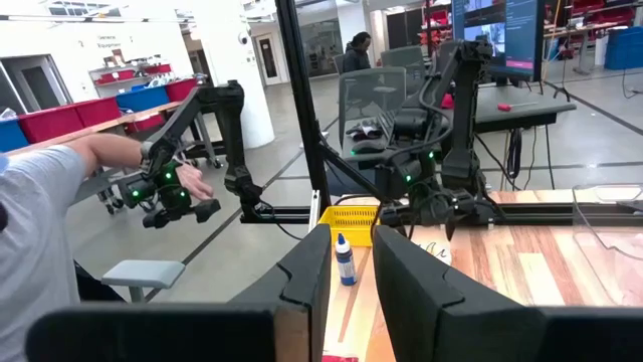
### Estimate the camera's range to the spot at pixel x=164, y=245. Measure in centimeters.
269.6 centimeters

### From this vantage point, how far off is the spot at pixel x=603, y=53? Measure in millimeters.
4979 millimeters

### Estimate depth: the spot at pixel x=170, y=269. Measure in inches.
34.8 inches

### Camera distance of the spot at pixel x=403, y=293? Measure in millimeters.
76 millimeters

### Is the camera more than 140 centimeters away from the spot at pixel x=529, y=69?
No

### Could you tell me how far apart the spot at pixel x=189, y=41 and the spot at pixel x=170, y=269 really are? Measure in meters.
4.968 meters

